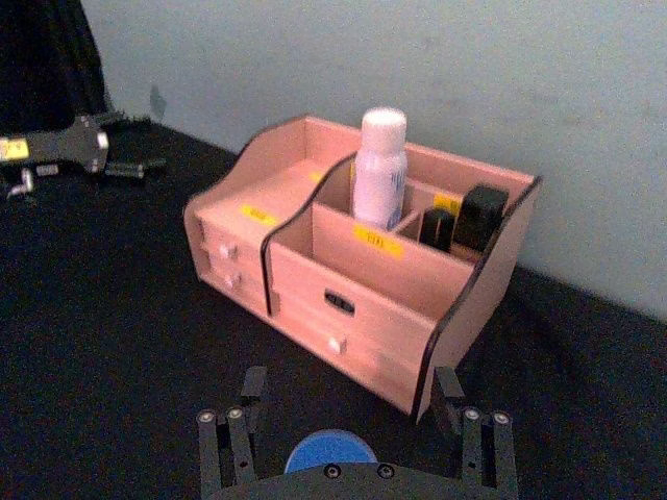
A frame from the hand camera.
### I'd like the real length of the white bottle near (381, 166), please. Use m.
Approximately 0.099 m.

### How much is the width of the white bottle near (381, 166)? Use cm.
It measures about 4.3 cm.

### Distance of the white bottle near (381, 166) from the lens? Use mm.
Approximately 328 mm.

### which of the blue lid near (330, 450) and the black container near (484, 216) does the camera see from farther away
Probably the black container.

